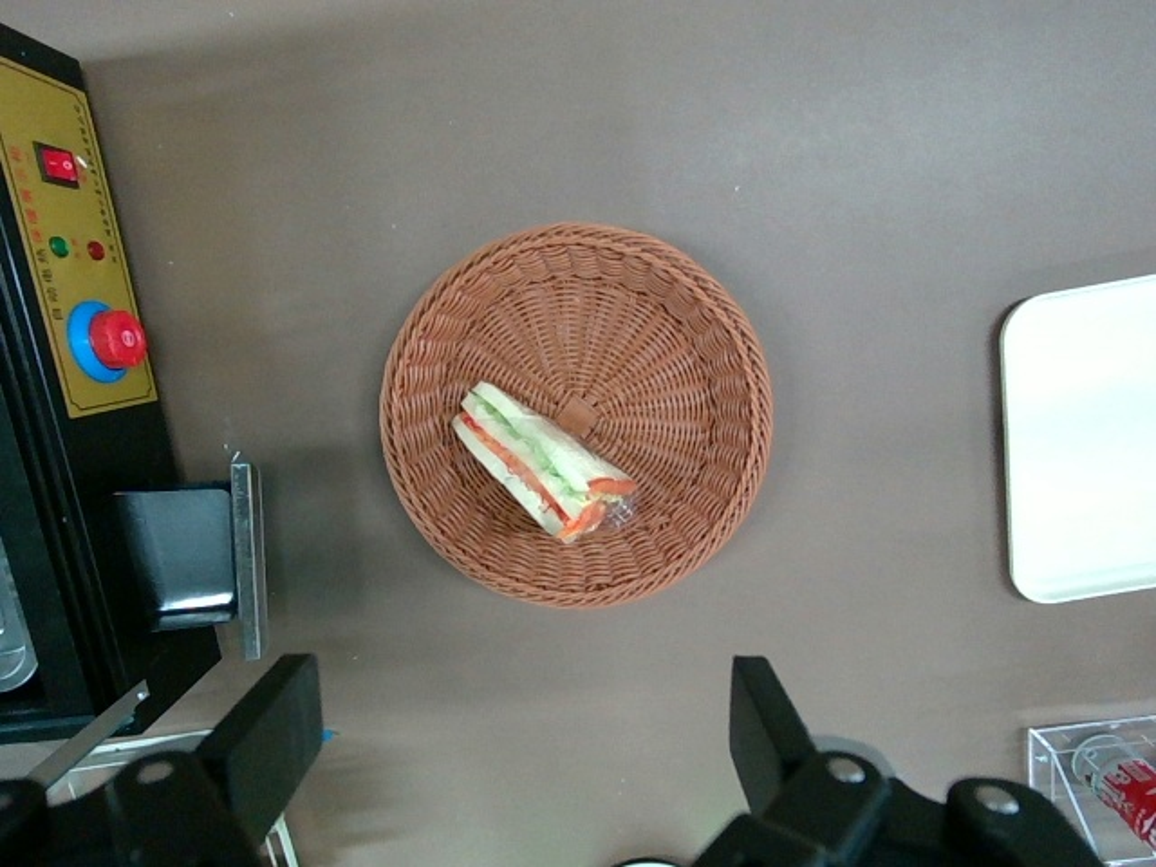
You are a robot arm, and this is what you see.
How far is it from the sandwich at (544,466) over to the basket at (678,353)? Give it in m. Approximately 0.148 m.
